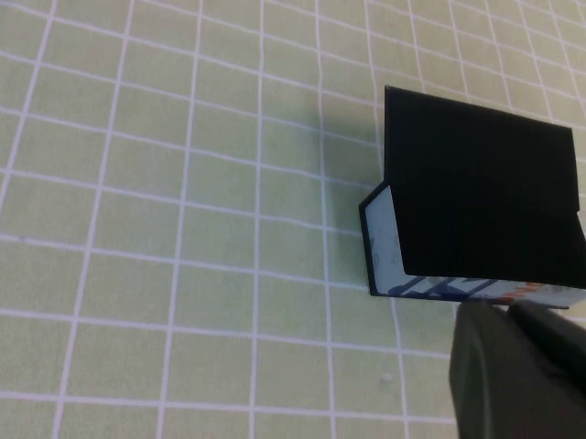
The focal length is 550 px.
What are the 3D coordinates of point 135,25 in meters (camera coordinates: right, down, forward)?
(-0.108, -0.142, 0.390)

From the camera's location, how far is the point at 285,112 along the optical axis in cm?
40.1

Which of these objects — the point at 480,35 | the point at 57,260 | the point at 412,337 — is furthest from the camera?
the point at 480,35

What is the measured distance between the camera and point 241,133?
0.378 metres

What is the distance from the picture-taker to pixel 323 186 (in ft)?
1.252

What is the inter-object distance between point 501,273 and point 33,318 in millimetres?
271

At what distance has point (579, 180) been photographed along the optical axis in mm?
478

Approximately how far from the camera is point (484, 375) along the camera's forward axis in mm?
85

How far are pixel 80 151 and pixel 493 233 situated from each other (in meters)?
0.262

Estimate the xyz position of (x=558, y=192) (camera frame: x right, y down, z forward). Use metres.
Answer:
(0.190, -0.025, 0.394)

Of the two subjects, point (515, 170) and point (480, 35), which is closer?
point (515, 170)

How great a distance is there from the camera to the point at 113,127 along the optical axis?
346 mm

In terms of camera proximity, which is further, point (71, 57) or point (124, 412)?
point (71, 57)

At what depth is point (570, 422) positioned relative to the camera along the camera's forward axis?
0.233ft

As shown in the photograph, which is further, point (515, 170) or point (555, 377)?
point (515, 170)

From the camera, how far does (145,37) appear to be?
0.388 meters

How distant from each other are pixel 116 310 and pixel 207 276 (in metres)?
0.054

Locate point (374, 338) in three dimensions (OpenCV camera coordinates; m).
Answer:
(0.052, 0.068, 0.340)

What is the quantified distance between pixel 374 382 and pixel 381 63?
10.47 inches

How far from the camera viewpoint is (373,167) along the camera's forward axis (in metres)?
0.405

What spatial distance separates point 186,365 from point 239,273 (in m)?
0.063

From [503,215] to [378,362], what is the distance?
130 millimetres

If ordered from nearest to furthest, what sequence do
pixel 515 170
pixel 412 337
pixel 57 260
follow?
pixel 57 260 → pixel 412 337 → pixel 515 170
